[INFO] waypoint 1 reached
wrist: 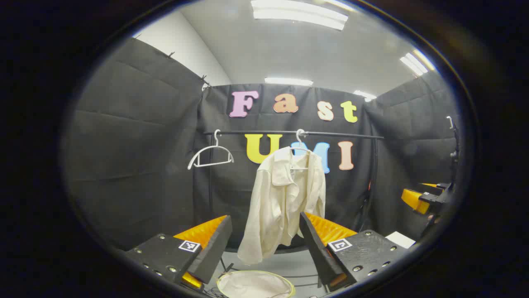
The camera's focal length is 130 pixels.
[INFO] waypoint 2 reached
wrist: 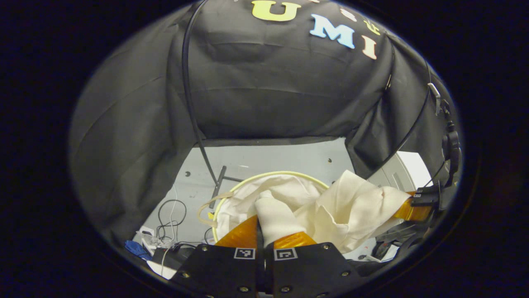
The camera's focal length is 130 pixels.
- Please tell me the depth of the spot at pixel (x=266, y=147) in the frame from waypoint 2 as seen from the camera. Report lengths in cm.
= 41.8
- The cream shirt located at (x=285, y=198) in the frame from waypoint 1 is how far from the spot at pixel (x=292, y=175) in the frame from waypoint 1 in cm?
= 12.8
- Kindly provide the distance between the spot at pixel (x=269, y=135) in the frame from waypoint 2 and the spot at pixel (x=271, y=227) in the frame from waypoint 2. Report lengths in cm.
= 34.8
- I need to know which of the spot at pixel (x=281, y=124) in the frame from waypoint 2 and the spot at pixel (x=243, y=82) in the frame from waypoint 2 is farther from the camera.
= spot at pixel (x=281, y=124) in the frame from waypoint 2
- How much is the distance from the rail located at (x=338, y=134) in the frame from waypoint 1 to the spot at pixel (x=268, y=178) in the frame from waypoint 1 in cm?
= 42.2
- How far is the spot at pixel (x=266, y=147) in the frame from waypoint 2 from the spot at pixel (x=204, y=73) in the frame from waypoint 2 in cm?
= 30.2
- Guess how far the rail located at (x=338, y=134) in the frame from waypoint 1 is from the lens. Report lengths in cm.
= 57.8
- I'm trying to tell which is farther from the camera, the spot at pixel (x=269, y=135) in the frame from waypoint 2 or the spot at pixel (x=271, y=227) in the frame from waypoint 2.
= spot at pixel (x=269, y=135) in the frame from waypoint 2
